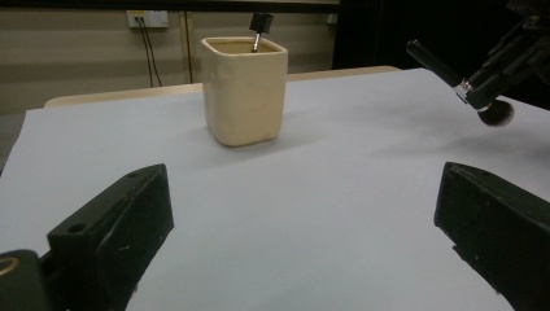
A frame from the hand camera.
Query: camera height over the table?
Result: 17.7 cm
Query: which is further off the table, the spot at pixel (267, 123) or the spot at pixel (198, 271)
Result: the spot at pixel (267, 123)
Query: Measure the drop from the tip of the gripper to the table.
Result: 11.1 cm
